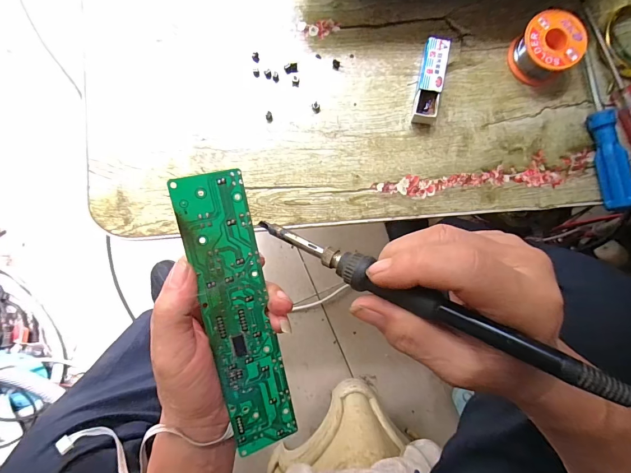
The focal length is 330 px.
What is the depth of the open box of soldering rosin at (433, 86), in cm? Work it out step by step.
Endpoints: (440, 37), (422, 125)
Physical span ~ 8.3 cm
Apparent span = sqrt((440 - 422)**2 + (125 - 37)**2) = 90 px
Depth = focal length * physical span / apparent span = 330 * 8.3 / 90 = 30.4 cm
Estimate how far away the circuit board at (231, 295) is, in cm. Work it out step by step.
Endpoints: (202, 174), (271, 444)
Physical span ~ 19.9 cm
Apparent span = sqrt((271 - 202)**2 + (444 - 174)**2) = 279 px
Depth = focal length * physical span / apparent span = 330 * 19.9 / 279 = 23.5 cm
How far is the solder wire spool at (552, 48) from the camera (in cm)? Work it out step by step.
Endpoints: (508, 66), (583, 23)
Physical span ~ 7.9 cm
Apparent span = sqrt((583 - 508)**2 + (66 - 23)**2) = 86 px
Depth = focal length * physical span / apparent span = 330 * 7.9 / 86 = 30.3 cm
